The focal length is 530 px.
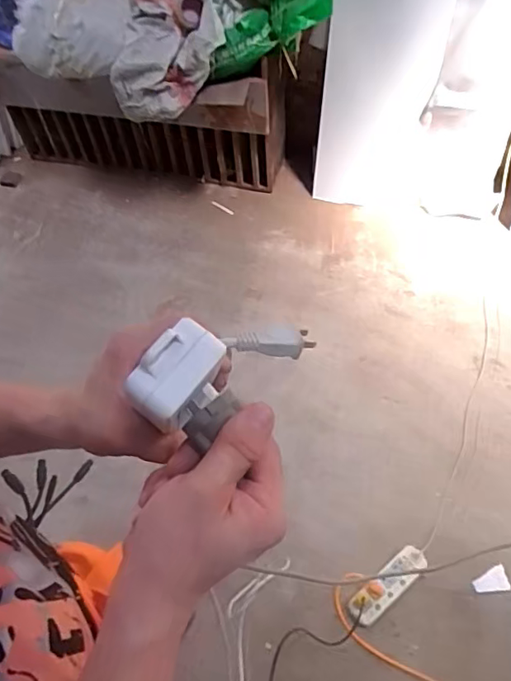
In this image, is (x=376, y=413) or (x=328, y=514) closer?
(x=328, y=514)

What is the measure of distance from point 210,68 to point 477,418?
1252 millimetres

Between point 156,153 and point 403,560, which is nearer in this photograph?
point 403,560

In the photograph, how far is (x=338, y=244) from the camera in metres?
1.871

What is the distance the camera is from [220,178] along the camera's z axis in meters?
2.000

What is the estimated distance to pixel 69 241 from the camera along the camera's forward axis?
1.913m

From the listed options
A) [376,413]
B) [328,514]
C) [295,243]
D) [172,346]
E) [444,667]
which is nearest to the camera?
[172,346]

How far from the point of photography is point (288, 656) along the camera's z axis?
1.208 m

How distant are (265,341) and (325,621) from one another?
1095 millimetres

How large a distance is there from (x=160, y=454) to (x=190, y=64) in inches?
57.08

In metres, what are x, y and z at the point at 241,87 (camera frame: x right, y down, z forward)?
(-0.043, -0.784, 1.611)

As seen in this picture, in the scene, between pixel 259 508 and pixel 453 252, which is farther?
pixel 453 252

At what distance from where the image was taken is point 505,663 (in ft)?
3.923

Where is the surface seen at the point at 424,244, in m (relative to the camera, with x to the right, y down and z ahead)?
(0.649, -0.369, 2.025)

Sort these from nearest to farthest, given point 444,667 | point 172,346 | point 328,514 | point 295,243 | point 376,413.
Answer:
point 172,346
point 444,667
point 328,514
point 376,413
point 295,243

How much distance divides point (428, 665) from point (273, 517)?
1154 mm

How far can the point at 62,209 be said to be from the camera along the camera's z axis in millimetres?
1970

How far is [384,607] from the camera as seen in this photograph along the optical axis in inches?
48.87

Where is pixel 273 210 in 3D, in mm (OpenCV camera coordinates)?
(68, -490, 1970)

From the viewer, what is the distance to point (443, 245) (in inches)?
78.12

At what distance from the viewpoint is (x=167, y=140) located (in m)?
1.984

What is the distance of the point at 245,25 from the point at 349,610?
5.092 feet

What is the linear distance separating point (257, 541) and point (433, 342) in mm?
1476
